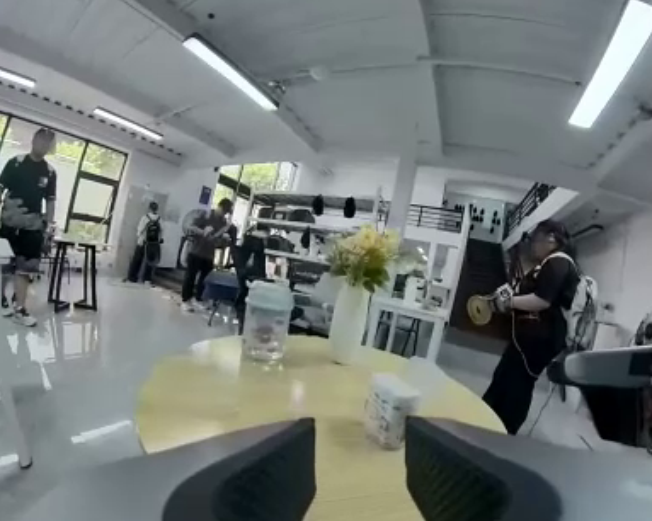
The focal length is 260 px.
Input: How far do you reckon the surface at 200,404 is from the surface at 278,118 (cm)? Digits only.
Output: 366
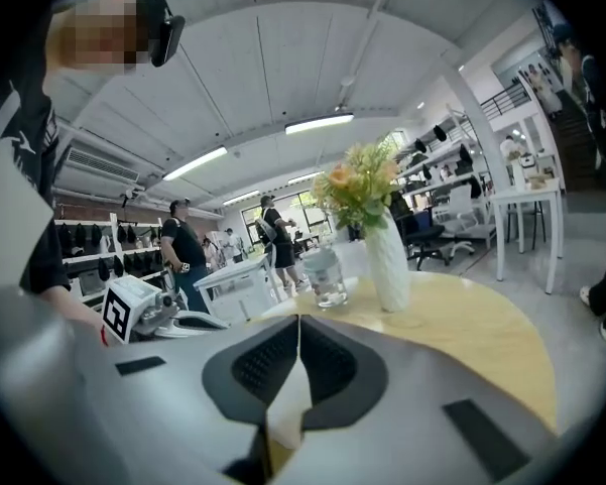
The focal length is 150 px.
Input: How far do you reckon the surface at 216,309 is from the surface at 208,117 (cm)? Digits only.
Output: 249
